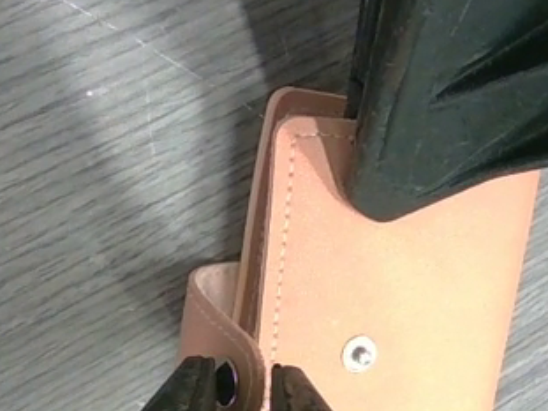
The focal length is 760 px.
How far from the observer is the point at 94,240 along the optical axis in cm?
16.7

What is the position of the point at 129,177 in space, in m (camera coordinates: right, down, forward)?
(-0.032, -0.006, 0.167)

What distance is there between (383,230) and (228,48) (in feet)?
0.171

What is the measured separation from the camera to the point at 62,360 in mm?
171

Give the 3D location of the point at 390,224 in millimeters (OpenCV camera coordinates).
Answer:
(26, 5, 170)

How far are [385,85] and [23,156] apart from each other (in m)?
0.075

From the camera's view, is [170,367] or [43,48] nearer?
[43,48]

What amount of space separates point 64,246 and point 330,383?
67 millimetres

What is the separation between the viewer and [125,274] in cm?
17.2

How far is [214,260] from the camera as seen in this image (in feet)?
0.577

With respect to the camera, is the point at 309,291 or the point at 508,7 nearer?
the point at 508,7

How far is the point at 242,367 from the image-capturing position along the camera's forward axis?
14.6 cm

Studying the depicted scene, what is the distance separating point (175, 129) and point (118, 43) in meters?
0.022

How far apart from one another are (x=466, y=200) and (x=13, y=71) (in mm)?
102

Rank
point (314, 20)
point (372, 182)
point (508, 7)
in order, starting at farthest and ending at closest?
point (314, 20)
point (372, 182)
point (508, 7)

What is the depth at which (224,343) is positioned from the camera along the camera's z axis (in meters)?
0.152

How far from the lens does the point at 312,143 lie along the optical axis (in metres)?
0.159

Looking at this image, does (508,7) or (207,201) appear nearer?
(508,7)

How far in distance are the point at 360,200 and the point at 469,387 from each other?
0.064m

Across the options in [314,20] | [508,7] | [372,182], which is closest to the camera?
[508,7]

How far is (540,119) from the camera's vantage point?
14.1cm

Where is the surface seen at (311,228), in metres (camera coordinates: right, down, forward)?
(0.008, 0.005, 0.163)

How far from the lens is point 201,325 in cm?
16.4
